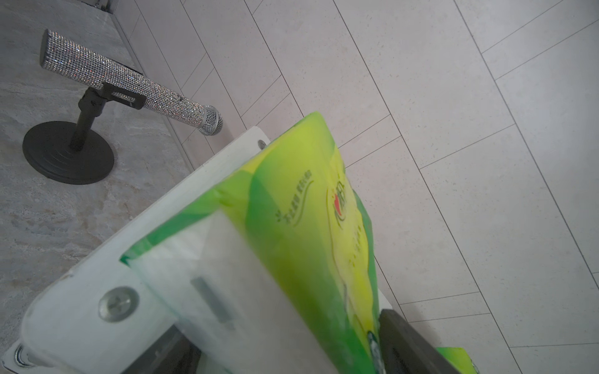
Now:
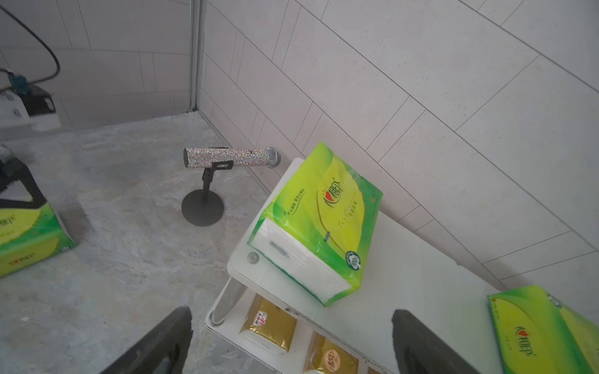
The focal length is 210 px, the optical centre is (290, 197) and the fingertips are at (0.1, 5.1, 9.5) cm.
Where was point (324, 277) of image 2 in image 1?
out of view
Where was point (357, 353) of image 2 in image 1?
out of view
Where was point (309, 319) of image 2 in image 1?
out of view
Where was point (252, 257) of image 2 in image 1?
[116, 303]
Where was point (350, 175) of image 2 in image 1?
[347, 180]
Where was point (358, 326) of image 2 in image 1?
out of view
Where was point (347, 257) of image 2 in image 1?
[369, 346]
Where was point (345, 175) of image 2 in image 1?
[345, 178]
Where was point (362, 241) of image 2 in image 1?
[375, 305]
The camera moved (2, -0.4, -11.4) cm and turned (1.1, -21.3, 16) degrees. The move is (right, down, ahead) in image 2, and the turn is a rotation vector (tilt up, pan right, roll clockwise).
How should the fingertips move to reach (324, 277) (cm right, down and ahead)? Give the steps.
Match in image 1: out of view, so can't triangulate
Depth ≈ 18.3 cm
Right of the camera ≈ 2.9 cm
Down from the camera ≈ 6.5 cm
Offset = (right, down, depth) - fingertips = (2.9, 6.5, 18.3) - (0.1, 5.1, 9.5) = (2.8, 1.4, 8.8) cm
Would closing now pinch that exact spot? no
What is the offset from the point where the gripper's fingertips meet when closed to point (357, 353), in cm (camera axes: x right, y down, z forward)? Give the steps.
Match in image 1: out of view, so can't triangulate
Depth ≈ 20.3 cm
Right of the camera ≈ 6.5 cm
Down from the camera ≈ 14.1 cm
Offset = (right, down, depth) - fingertips = (6.5, 14.1, 20.3) - (0.1, 5.1, 9.5) = (6.4, 9.0, 10.8) cm
Would closing now pinch that exact spot? no
